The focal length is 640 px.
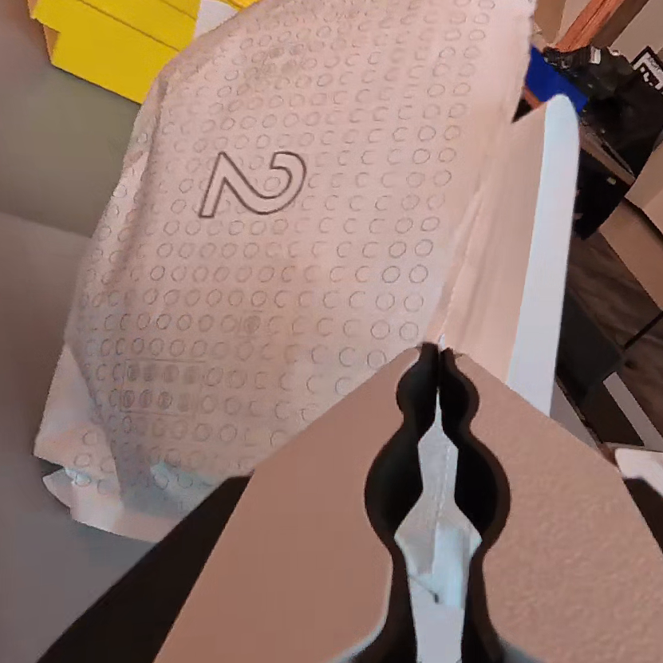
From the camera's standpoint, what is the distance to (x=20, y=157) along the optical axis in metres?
0.398

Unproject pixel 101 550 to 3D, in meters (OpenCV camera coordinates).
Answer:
(-0.081, 0.083, 0.248)

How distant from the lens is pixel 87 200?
401 millimetres

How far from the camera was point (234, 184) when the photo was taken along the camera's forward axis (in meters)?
0.218

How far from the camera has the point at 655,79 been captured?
3.584 metres

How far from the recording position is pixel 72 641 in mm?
75

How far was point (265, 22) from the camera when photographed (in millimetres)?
251

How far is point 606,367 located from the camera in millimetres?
620

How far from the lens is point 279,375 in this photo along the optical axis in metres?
0.191

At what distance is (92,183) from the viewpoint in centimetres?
41.6

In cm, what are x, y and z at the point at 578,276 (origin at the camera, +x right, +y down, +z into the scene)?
(159.1, -33.7, 392.6)

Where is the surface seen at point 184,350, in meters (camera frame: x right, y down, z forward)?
(-0.042, 0.008, 0.208)
